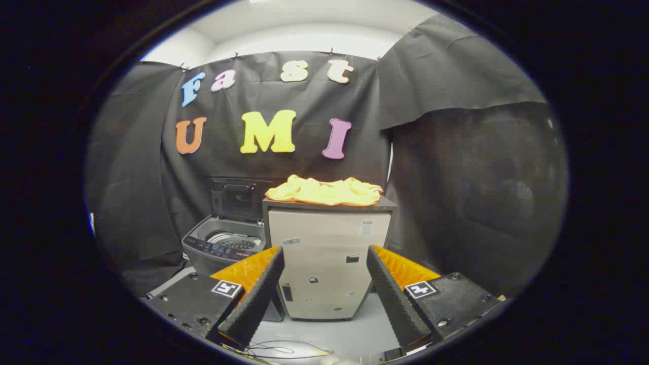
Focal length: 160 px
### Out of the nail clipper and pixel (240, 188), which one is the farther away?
Can't see any nail clipper

### Is pixel (271, 114) nearer the camera than pixel (286, 211), or is it the reverse?
Pixel (286, 211)

### Please report the distance between the lens and the top-loading washing machine.
49.2 centimeters

### What's the distance to the beige cabinet from the camera position?
47.5 centimeters

